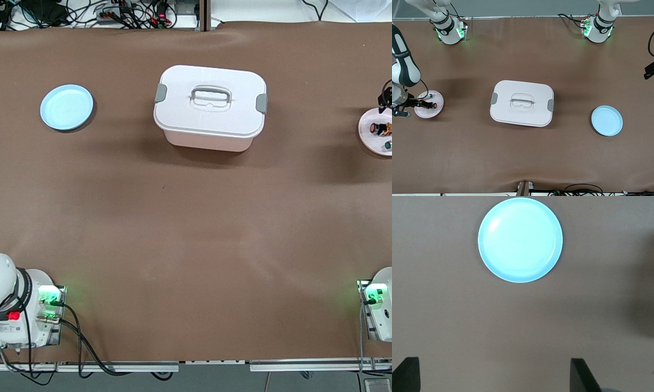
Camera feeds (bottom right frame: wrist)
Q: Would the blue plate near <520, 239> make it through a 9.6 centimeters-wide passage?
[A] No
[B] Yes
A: A
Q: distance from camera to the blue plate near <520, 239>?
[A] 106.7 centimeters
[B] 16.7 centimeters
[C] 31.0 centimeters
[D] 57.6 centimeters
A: D
